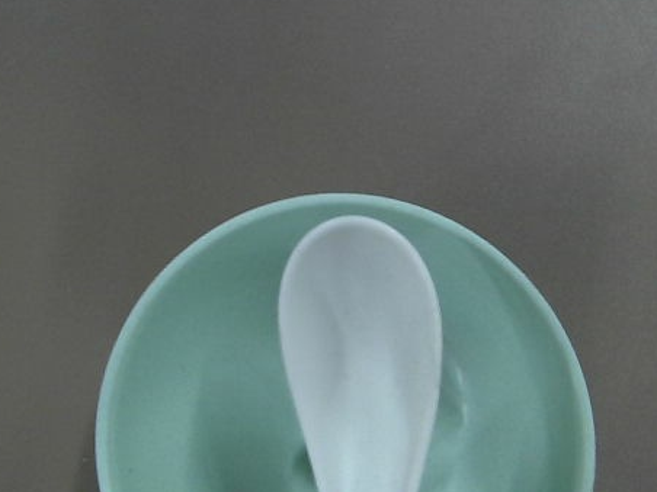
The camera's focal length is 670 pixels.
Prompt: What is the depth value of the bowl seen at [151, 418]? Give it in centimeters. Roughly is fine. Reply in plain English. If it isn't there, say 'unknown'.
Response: 20 cm from the camera.

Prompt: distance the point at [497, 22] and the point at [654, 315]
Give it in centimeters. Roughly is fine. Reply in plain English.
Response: Around 12 cm, point to point.

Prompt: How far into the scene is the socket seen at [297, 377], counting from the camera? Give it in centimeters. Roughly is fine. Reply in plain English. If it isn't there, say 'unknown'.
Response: unknown

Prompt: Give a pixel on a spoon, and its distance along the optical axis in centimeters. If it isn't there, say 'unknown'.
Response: [359, 373], 16 cm

